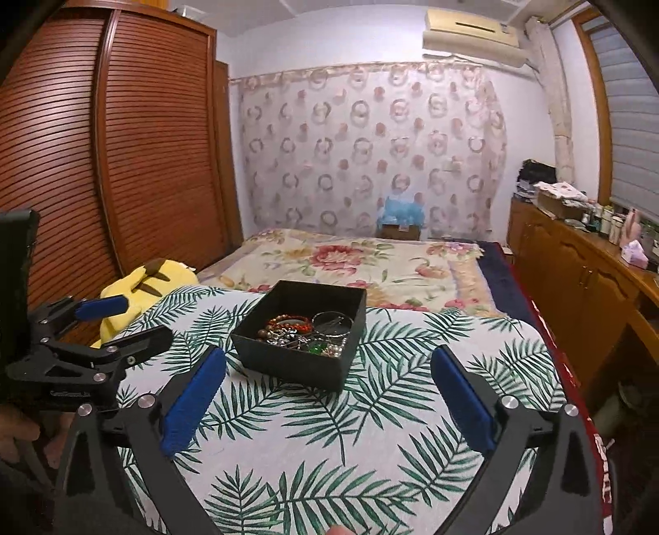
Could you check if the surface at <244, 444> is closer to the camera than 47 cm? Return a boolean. true
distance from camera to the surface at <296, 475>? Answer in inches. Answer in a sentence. Measured from the camera, the surface at <296, 475> is 6.6 in away.
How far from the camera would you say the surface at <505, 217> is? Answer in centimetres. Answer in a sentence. In this image, the depth of the surface at <505, 217> is roughly 176.3 cm.
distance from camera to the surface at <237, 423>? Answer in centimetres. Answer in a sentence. Relative to the camera, the surface at <237, 423> sits at a depth of 21.6 cm.
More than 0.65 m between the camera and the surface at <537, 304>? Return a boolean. true
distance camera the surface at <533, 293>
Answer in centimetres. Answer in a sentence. The estimated depth of the surface at <533, 293> from the camera is 133.0 cm.
